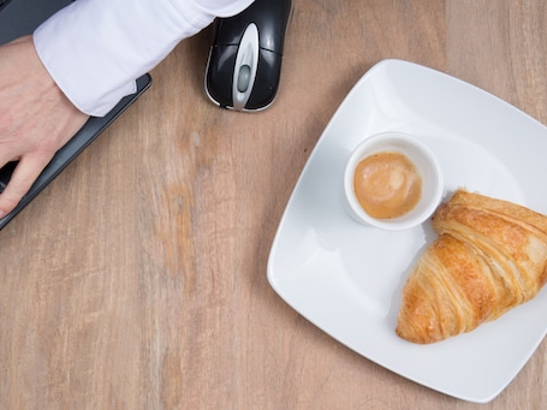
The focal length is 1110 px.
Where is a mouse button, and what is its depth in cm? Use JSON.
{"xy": [221, 75], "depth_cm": 79.2}
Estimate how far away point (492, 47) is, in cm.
83.2
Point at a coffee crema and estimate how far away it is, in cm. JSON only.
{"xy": [387, 184], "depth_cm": 79.9}
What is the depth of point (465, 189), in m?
0.816
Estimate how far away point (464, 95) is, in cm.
80.7
